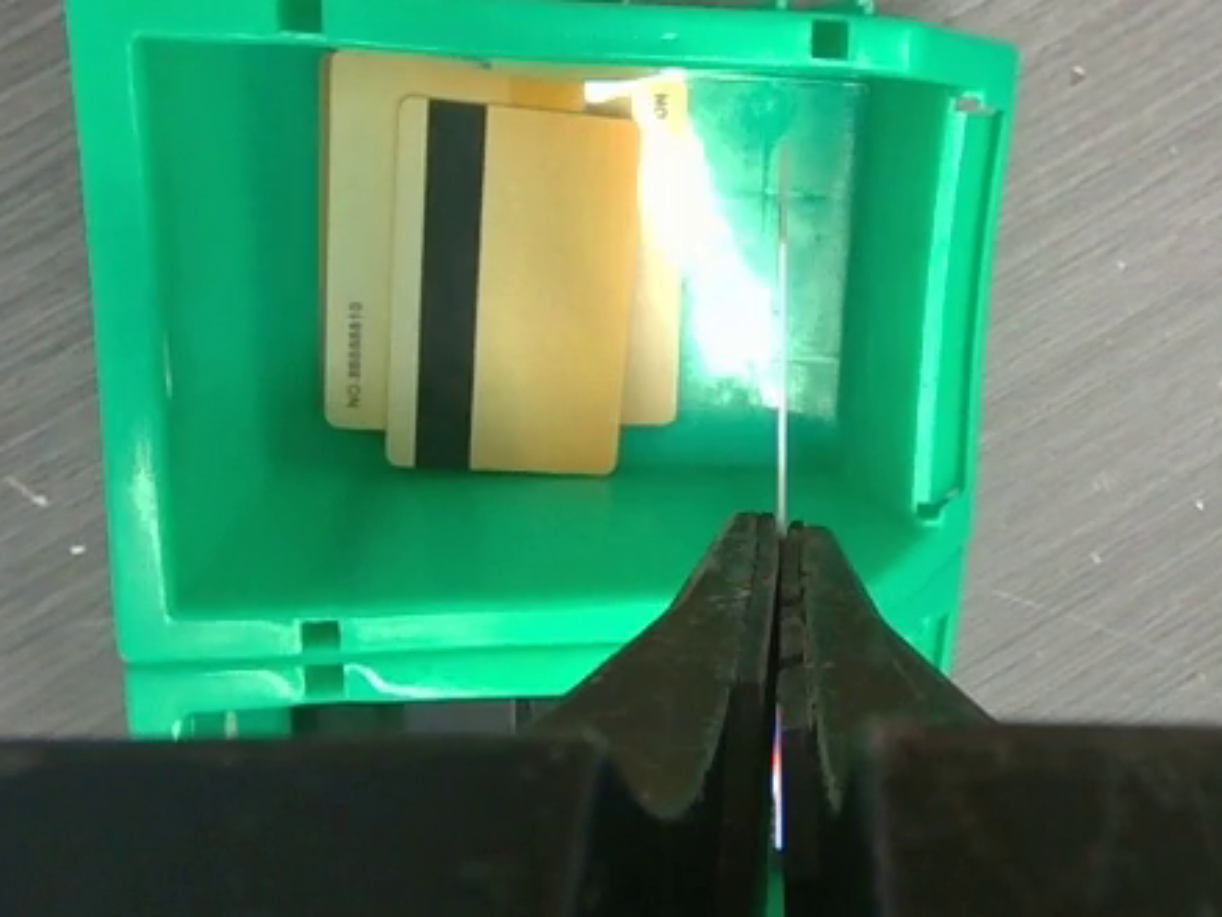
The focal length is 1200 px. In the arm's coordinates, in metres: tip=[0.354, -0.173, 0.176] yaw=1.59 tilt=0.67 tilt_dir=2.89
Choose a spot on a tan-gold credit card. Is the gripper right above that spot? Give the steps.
Tan-gold credit card: at (511, 286)
Spot straight below the gripper: (654, 320)
Gap right in the image ~ -0.034 m
Gap up in the image ~ 0.010 m
Image right, in the arm's axes = (cos(yaw), sin(yaw)) = (cos(1.59), sin(1.59)) = (-0.019, 1.000)
Image up, in the arm's axes = (-sin(yaw), cos(yaw)) = (-1.000, -0.019)
Move = gap right * image right + gap up * image up = -0.034 * (-0.019, 1.000) + 0.010 * (-1.000, -0.019) = (-0.009, -0.034) m
Goal = tip + move = (0.354, -0.173) + (-0.009, -0.034) = (0.345, -0.207) m
Distance to move = sqrt((-0.009)**2 + (-0.034)**2) = 0.035 m
Lined up (within 0.02 m)? 0.035 >= 0.02, so no
